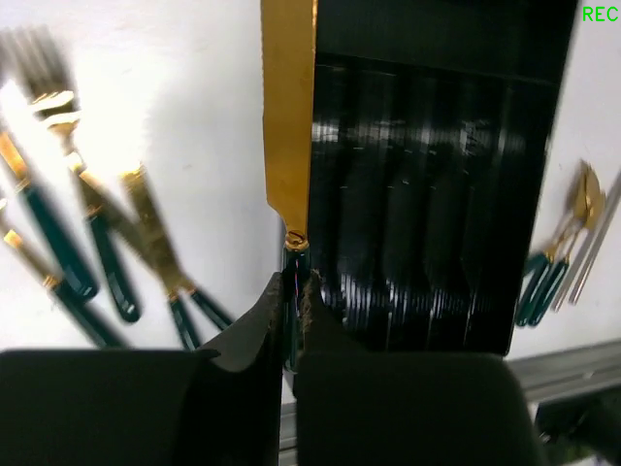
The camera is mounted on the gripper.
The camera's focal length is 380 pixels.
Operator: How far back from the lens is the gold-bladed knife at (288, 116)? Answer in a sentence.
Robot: The camera is separated from the gold-bladed knife at (288, 116) by 12.3 centimeters.
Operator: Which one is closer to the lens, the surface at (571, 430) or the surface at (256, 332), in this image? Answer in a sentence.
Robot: The surface at (571, 430) and the surface at (256, 332) differ in depth, and the closer of them is the surface at (256, 332).
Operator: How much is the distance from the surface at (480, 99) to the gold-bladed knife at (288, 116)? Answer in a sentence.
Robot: Measured in 3D, the distance from the surface at (480, 99) to the gold-bladed knife at (288, 116) is 26.2 centimeters.
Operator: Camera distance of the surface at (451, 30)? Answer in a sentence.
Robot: Judging by eye, the surface at (451, 30) is 29.8 centimeters from the camera.
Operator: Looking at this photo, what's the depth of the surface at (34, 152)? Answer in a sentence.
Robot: Seen from the camera, the surface at (34, 152) lies at a depth of 23.0 centimeters.
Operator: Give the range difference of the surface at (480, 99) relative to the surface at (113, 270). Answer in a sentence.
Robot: Measured from the camera, the surface at (480, 99) sits behind the surface at (113, 270) by 6.1 centimeters.
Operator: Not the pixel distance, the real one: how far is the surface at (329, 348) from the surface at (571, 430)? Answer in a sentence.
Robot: The estimated distance from the surface at (571, 430) to the surface at (329, 348) is 60.4 centimeters.
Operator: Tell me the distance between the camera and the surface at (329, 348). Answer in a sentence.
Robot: In this image, the depth of the surface at (329, 348) is roughly 7.8 centimeters.
